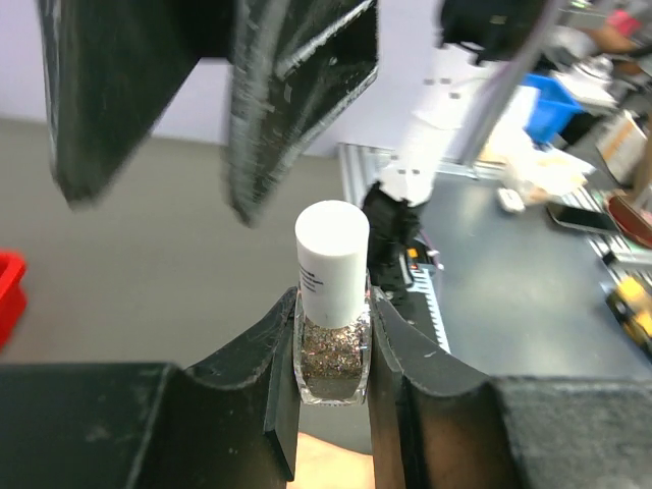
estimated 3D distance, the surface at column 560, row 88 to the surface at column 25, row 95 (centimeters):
120.9
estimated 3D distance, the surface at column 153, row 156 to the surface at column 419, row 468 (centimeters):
76.8
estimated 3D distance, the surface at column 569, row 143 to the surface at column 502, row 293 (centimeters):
119.5
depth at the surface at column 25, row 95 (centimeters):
72.8
